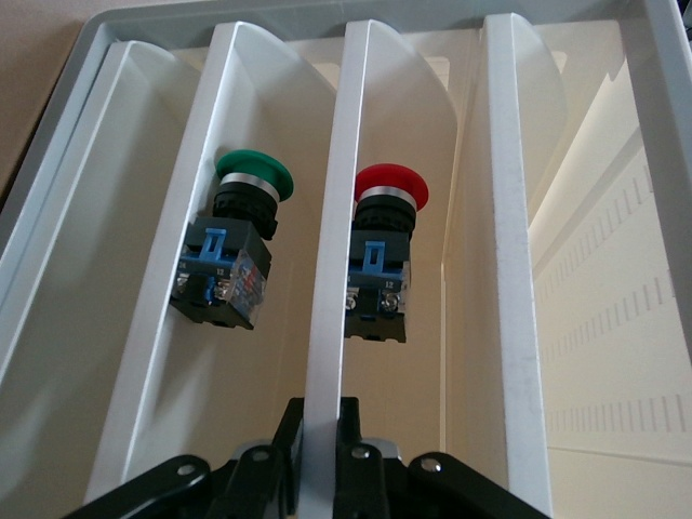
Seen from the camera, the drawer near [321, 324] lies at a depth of six inches.
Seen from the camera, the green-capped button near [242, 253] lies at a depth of seven inches.
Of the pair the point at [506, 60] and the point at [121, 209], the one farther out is the point at [121, 209].
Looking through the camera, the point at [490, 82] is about seven inches away.
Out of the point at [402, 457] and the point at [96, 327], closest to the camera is the point at [96, 327].
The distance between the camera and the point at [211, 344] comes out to eight inches.
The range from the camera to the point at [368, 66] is nine inches.
